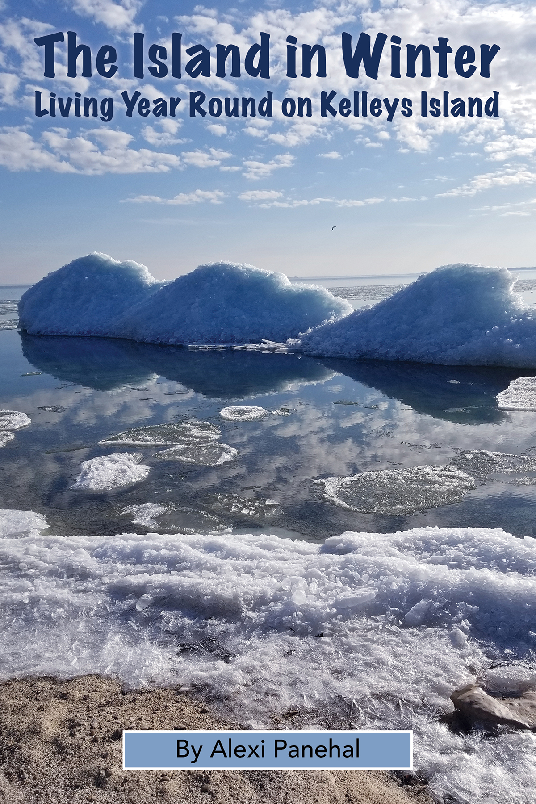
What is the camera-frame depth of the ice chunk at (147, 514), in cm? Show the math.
Edge pixels: (125, 507), (166, 511)
True size across the line of sight ≈ 34.7 cm
Size in pixels = sqrt((166 - 125)^2 + (511 - 507)^2) = 41 px
Focal length ≈ 540 px
Depth = focal length * true size / size in pixels = 540 * 34.7 / 41 = 457.0 cm
